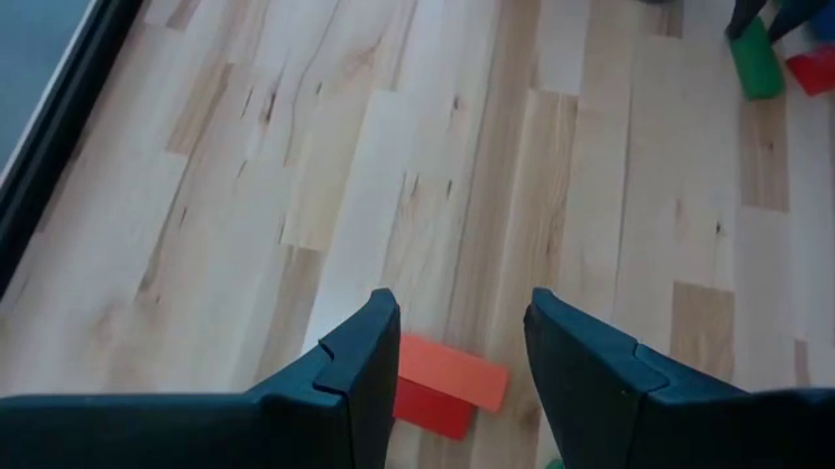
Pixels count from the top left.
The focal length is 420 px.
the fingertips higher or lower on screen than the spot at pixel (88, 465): higher
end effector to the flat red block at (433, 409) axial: 12 centimeters
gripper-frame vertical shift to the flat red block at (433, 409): down 14 centimeters
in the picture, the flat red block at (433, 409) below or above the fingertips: below
